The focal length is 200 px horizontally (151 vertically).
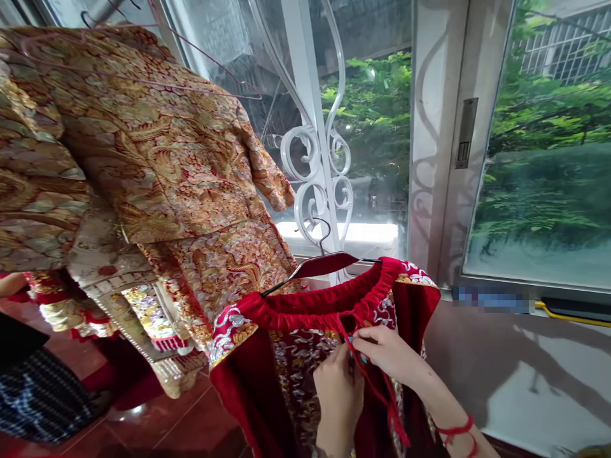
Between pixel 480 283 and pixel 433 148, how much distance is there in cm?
58.5

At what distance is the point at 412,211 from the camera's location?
1.912ft

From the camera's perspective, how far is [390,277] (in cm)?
37.5

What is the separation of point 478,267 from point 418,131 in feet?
1.79

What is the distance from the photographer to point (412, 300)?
430 mm

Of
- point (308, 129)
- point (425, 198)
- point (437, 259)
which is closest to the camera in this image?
point (308, 129)

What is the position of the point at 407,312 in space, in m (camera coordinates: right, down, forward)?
(0.219, 0.240, 0.429)

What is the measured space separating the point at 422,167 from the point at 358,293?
1.442 feet

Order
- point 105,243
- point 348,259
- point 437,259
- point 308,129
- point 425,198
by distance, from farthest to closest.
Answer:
1. point 437,259
2. point 425,198
3. point 105,243
4. point 348,259
5. point 308,129

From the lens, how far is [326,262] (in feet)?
1.10

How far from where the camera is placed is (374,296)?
0.35 metres

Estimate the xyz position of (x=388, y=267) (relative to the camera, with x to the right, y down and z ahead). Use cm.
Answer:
(15.6, 9.8, 37.5)

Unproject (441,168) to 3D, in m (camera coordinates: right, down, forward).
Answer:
(0.340, -0.198, 0.487)

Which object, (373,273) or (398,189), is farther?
(398,189)

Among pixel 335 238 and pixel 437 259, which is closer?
pixel 335 238

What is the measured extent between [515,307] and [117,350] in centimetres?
218.5

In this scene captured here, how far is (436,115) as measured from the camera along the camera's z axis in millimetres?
438

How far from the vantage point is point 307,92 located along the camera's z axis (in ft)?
0.92

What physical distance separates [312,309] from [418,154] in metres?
0.54

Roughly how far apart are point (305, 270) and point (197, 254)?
11.47 inches

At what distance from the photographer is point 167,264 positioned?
466 millimetres

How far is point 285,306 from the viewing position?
36.5cm

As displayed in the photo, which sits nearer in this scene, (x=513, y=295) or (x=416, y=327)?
(x=416, y=327)
